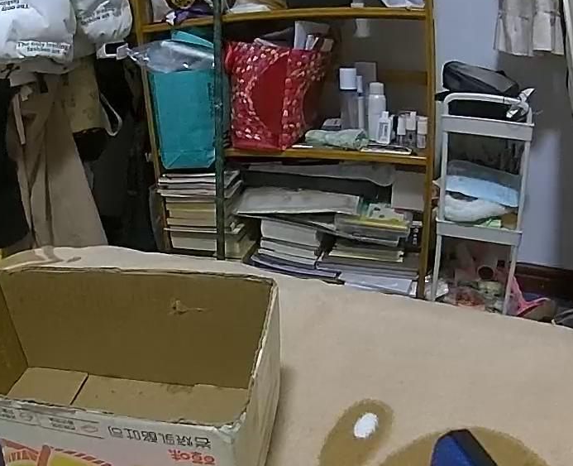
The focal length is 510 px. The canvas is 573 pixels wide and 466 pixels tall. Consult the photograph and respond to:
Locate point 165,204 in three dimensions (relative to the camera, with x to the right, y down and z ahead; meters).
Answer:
(-0.304, -0.076, 1.271)

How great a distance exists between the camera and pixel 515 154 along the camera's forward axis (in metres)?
1.188

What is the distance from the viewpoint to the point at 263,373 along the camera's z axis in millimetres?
298

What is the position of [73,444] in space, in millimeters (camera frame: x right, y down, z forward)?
(-120, 119, 254)

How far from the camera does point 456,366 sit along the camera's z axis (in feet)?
1.444

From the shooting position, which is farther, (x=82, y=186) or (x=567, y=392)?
(x=82, y=186)

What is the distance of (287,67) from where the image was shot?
1092 mm

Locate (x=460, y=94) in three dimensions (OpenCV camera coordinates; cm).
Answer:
(35.5, -28.1, 96.6)

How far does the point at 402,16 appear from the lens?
992 mm

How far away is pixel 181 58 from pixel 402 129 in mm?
528

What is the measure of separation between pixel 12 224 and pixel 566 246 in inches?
58.87

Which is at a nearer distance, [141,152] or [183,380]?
[183,380]

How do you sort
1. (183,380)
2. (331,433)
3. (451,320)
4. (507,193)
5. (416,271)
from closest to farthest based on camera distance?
(331,433), (183,380), (451,320), (507,193), (416,271)

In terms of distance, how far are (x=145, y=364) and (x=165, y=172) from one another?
36.05 inches

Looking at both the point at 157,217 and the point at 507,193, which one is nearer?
the point at 507,193

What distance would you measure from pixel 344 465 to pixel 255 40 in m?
0.982

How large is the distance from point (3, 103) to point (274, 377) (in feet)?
3.539

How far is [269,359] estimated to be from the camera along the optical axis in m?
0.315

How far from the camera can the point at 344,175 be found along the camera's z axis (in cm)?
121.3

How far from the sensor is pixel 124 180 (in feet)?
4.393

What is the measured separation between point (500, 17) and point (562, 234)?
60.3 cm

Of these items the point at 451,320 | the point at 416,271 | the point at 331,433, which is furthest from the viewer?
the point at 416,271

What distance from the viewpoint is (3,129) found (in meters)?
1.098
